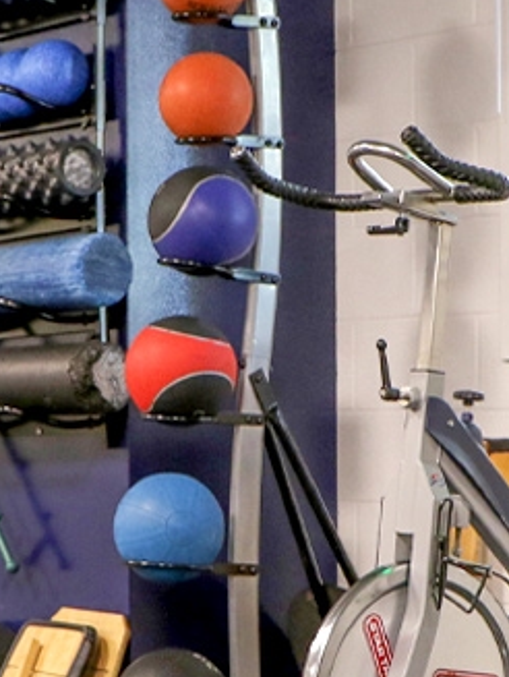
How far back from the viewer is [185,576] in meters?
4.81

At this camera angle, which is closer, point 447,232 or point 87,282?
point 447,232

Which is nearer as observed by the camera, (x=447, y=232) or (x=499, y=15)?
(x=447, y=232)

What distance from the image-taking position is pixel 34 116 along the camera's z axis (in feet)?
17.4

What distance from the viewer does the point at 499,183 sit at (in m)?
3.80

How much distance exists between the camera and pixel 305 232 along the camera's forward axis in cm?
550

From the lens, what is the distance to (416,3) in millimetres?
5399

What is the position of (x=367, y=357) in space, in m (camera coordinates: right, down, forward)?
(0.31, 0.05, 5.44)

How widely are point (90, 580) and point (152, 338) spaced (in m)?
0.93

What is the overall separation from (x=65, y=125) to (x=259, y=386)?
1002mm

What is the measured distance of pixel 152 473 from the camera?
510 centimetres

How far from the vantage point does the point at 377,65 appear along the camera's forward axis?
5.49 meters

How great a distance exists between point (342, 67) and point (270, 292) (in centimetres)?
100

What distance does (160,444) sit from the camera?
513 cm

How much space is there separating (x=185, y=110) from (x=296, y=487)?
124cm

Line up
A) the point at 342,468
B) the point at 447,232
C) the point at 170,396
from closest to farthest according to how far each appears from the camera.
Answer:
the point at 447,232 < the point at 170,396 < the point at 342,468

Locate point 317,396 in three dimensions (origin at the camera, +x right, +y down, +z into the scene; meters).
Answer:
(0.17, 0.16, 5.50)

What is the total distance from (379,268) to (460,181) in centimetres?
157

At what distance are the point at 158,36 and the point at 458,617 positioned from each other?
2.05 meters

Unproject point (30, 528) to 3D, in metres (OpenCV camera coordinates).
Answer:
(-0.62, 0.52, 5.39)

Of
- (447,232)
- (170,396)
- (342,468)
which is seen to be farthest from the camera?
(342,468)

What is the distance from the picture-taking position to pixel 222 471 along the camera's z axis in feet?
17.2
